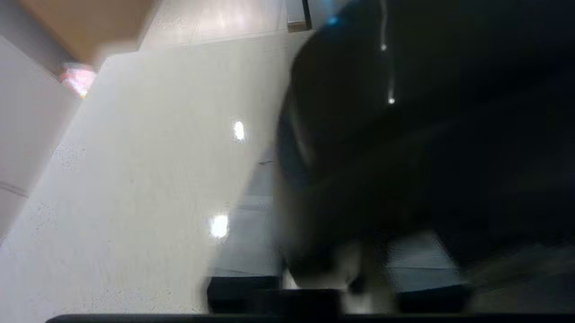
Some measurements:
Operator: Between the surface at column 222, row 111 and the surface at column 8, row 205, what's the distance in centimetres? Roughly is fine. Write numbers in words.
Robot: one hundred thirty-two centimetres
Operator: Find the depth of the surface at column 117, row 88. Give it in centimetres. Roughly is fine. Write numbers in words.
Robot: forty-one centimetres
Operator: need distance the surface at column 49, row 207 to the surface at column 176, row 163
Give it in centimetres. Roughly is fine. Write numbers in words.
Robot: seventeen centimetres
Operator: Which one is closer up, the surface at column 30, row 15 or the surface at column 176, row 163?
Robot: the surface at column 176, row 163
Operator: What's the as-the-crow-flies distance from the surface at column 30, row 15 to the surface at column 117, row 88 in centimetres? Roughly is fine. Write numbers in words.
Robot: one hundred forty-seven centimetres
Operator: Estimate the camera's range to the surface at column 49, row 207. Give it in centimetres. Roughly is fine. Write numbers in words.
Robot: thirty-four centimetres
